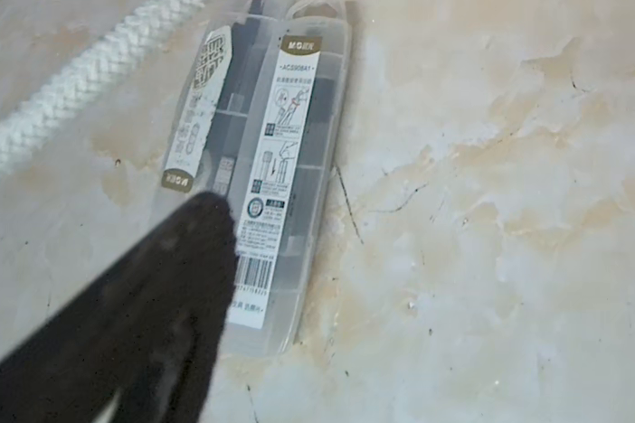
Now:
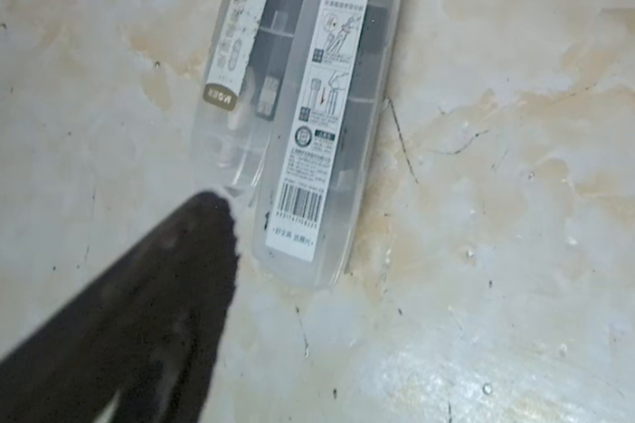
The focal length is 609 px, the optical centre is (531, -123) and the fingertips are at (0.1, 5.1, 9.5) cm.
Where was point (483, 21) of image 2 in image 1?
[420, 84]
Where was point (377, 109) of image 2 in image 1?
[325, 176]
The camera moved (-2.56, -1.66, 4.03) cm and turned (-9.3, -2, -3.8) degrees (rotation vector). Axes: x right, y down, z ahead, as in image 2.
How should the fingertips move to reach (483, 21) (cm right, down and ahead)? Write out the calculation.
Match in image 1: (420, 84)
Lens distortion: small, but non-square pixels can throw off triangulation
Depth by eye ≈ 25.6 cm
Right of the camera ≈ -2.0 cm
Down from the camera ≈ 5.6 cm
Offset = (right, down, depth) − fingertips = (-2.0, 5.6, 25.6) − (0.1, 5.1, 9.5) = (-2.1, 0.5, 16.1) cm
Is that point where the fingertips would close? no
